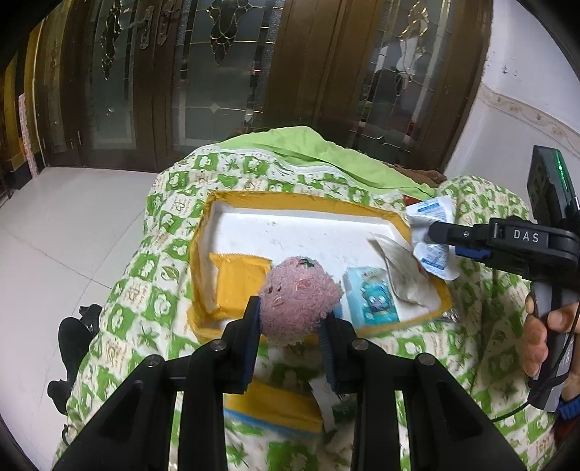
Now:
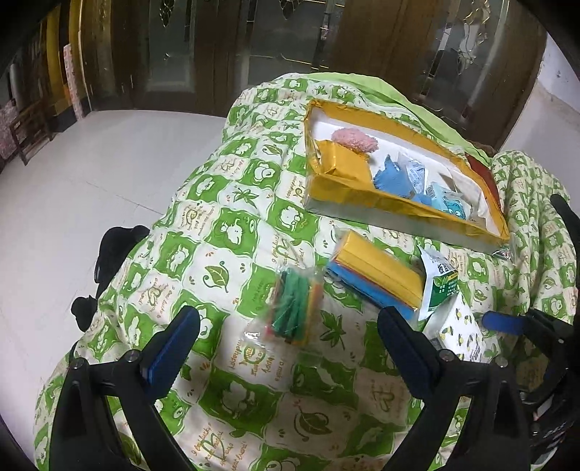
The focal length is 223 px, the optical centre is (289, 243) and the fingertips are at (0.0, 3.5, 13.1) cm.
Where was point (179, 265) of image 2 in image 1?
[111, 396]
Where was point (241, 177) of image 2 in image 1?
[145, 309]
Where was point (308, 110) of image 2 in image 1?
[207, 208]
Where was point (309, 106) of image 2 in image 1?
[208, 203]
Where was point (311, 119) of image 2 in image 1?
[215, 214]
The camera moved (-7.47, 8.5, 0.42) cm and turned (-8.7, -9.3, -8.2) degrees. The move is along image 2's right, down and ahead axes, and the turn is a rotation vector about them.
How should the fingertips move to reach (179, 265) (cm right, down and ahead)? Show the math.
In image 1: (111, 396)
Lens distortion: too large to triangulate
Depth ~ 16.2 cm
Right of the camera ~ -8.7 cm
Down from the camera ~ 1.7 cm
From the fingertips = (right, down, depth) - fingertips = (-8.7, 1.7, 16.2) - (0.0, 3.5, 13.1) = (-8.7, -1.8, 3.1) cm
If I closed now, would that point be between the fingertips? no
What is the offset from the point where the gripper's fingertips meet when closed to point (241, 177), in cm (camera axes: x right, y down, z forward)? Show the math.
In image 1: (145, 309)
Lens distortion: too large to triangulate
Depth ~ 21.6 cm
Right of the camera ~ -4.8 cm
Down from the camera ~ -6.8 cm
From the fingertips = (right, down, depth) - fingertips = (-4.8, -6.8, 21.6) - (0.0, 3.5, 13.1) = (-4.8, -10.3, 8.5) cm
If I closed now, would that point be between the fingertips? no
